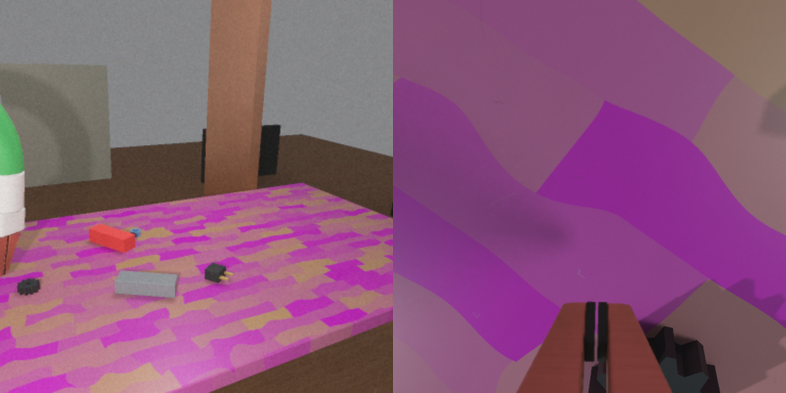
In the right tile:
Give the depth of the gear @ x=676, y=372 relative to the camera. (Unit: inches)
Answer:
5.7 inches
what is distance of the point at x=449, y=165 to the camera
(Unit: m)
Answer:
0.142 metres
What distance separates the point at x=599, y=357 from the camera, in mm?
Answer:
109 millimetres
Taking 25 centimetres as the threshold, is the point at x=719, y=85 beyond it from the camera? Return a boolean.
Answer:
false
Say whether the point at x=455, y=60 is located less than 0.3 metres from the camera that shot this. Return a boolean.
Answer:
true
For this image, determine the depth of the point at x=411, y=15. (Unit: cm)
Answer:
12.8 centimetres
